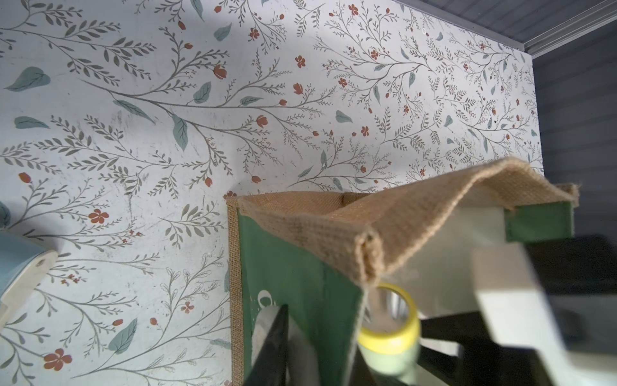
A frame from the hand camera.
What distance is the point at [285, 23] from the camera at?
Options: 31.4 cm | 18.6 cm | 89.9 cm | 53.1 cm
31.4 cm
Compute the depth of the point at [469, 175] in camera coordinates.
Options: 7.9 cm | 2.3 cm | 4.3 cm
7.9 cm
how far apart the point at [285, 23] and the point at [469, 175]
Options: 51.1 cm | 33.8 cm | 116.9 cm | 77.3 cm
33.8 cm
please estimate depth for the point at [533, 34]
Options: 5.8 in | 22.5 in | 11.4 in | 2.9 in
22.5 in
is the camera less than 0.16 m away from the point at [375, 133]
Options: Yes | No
No
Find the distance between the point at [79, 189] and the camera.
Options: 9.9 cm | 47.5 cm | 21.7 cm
21.7 cm
